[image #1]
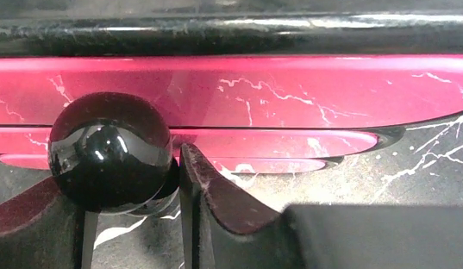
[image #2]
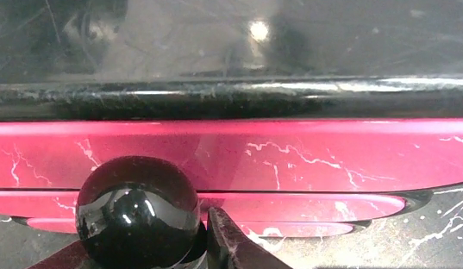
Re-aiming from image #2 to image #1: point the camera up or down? down
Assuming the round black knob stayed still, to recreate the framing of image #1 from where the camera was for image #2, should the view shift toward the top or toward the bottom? toward the bottom
